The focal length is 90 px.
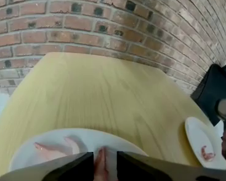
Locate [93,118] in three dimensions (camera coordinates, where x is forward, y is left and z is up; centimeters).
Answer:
(14.8, 3.3, -4.6)

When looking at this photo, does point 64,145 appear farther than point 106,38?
No

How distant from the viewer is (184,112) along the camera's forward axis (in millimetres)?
249

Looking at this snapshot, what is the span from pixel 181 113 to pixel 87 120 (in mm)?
268

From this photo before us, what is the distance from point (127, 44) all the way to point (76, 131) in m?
0.447

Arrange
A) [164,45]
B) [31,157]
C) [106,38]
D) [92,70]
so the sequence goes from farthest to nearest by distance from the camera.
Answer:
[164,45]
[106,38]
[92,70]
[31,157]

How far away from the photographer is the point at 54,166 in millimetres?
49

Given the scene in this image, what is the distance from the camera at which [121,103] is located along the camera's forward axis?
7.84 inches

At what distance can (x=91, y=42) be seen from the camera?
0.388 m

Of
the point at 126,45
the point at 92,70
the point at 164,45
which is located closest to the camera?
the point at 92,70

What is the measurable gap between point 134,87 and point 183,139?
0.184m

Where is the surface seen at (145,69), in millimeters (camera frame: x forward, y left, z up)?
(451, -160, 105)

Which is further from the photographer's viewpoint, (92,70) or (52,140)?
(92,70)

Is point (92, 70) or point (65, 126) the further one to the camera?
point (92, 70)

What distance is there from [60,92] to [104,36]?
328mm

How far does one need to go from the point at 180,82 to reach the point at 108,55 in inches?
26.02

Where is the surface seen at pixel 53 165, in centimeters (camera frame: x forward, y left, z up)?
(5.0, 4.7, -5.8)

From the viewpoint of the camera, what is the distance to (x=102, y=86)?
229 millimetres

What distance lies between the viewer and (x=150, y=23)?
1.286ft

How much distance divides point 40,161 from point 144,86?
1.009ft

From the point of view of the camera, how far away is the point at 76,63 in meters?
0.306

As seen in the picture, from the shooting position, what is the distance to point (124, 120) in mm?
163

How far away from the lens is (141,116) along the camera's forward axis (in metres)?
0.183
